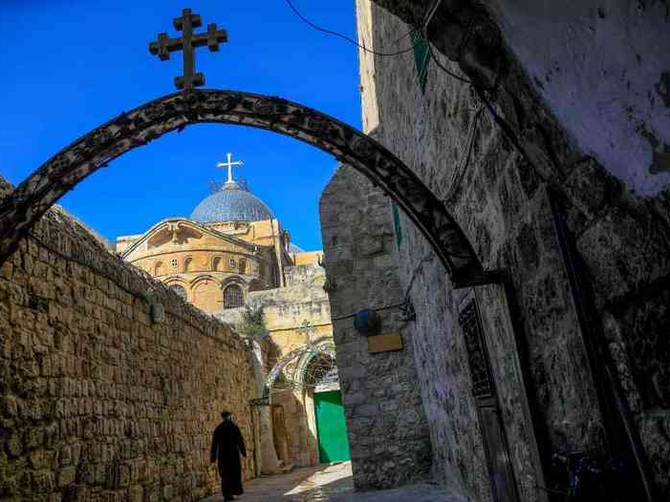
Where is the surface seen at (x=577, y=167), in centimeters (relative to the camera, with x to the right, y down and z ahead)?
(85, -29, 197)

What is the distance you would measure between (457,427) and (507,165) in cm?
336

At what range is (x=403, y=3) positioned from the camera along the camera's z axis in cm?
233

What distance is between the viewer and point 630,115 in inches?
61.9

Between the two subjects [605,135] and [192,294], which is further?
[192,294]

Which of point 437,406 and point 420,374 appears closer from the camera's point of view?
point 437,406

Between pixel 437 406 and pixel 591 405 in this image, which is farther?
pixel 437 406

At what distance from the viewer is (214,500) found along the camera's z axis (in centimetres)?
889

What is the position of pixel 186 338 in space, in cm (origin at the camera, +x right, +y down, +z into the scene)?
(-258, 152, 977)

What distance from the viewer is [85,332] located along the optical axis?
608cm

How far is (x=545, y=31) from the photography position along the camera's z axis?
179cm

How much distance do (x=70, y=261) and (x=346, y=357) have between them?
4115 millimetres

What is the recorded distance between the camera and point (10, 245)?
3.65m

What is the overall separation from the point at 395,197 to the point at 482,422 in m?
1.72

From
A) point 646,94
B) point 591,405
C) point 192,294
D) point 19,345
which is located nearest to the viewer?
point 646,94

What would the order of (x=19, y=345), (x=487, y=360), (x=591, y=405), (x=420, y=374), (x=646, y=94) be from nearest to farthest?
(x=646, y=94)
(x=591, y=405)
(x=487, y=360)
(x=19, y=345)
(x=420, y=374)

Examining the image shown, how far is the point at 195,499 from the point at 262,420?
5583mm

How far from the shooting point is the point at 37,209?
11.9 feet

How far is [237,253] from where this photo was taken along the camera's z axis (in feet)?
111

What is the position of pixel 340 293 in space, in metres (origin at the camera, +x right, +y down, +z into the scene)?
(0.09, 0.66, 8.70)

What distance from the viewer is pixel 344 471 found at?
41.5 feet

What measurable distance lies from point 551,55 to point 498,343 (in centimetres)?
189

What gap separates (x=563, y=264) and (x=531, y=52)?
32.1 inches
